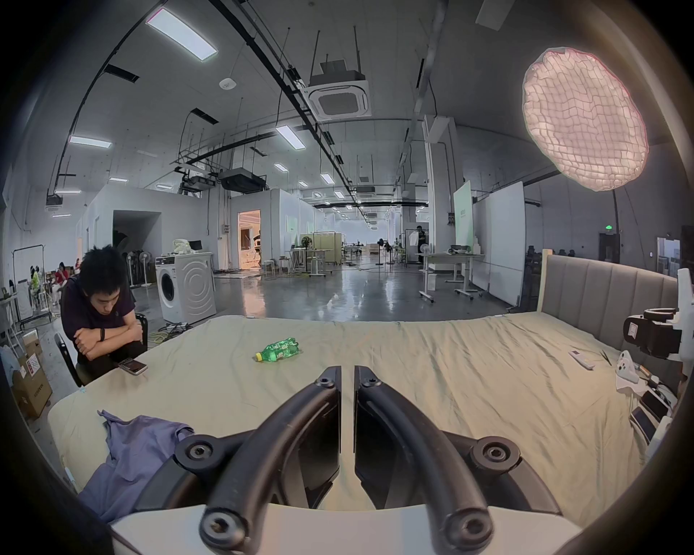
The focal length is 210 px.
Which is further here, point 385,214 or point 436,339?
point 385,214

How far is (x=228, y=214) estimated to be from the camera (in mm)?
6727

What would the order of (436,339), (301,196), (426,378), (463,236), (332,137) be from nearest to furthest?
(426,378)
(436,339)
(463,236)
(332,137)
(301,196)

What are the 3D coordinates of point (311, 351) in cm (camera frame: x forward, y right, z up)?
(72.6, -13.4, -27.1)

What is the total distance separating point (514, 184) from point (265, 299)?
14.293ft

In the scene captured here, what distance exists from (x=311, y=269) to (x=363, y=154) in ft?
15.425

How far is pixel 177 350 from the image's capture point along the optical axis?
62.3 centimetres

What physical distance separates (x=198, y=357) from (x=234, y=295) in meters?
3.483

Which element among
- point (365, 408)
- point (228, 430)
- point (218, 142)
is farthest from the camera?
point (218, 142)

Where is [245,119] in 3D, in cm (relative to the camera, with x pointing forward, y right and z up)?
(406.1, -277.0, 435.2)

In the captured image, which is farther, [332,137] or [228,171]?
[332,137]

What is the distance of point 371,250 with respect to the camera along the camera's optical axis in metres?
7.070

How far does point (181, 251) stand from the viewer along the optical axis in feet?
6.579

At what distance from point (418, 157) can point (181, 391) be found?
787.7 centimetres

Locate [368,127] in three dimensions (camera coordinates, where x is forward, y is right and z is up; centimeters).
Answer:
(551.6, 70.7, 492.8)

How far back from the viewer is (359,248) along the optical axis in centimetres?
698.9

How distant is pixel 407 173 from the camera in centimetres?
674.0

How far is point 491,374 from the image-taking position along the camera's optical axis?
485 millimetres

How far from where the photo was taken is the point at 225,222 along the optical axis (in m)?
6.605

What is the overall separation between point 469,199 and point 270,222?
19.812 ft

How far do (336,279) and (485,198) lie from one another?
3.830m

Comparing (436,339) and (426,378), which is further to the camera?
(436,339)

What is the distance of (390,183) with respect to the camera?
289.38 inches
